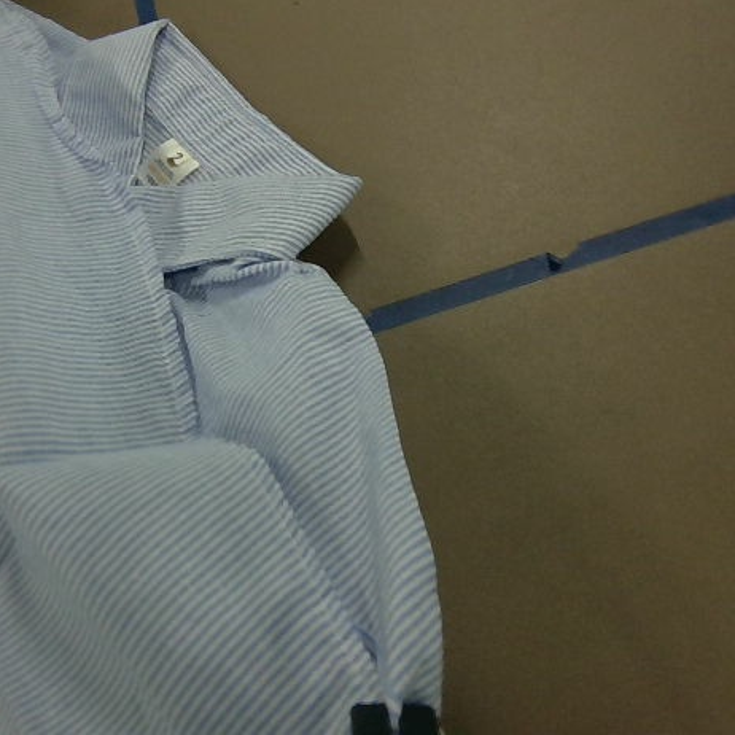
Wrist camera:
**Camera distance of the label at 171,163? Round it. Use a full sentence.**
The label at 171,163 sits 31 centimetres from the camera.

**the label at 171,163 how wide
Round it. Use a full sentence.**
The breadth of the label at 171,163 is about 2 centimetres.

